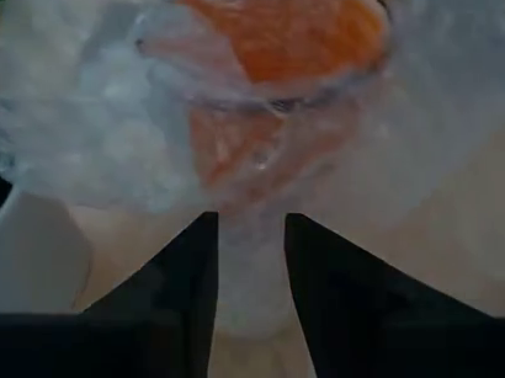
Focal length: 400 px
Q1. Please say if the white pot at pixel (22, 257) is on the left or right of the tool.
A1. Left

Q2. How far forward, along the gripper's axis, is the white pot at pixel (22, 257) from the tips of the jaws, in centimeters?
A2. Roughly 3 centimeters

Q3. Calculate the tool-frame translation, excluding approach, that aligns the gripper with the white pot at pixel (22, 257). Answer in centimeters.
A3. Left 8 centimeters, then down 3 centimeters

